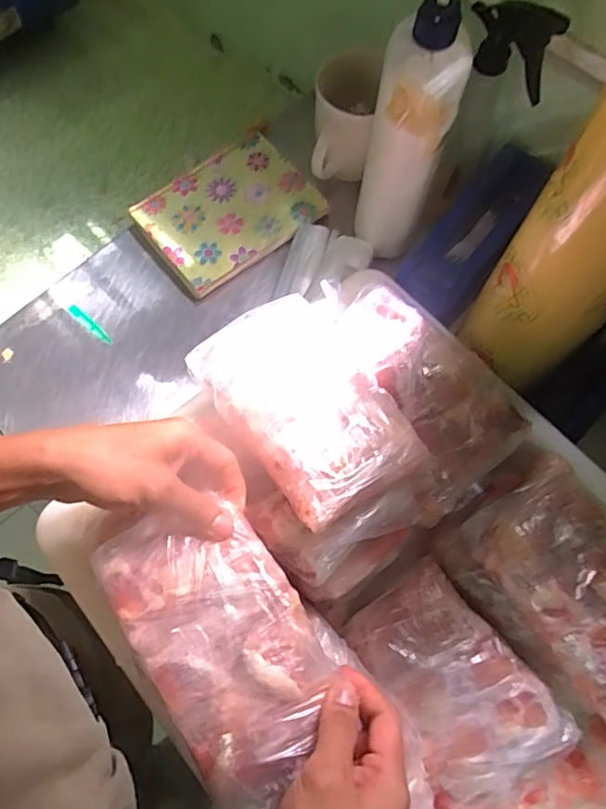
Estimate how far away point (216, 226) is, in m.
0.653
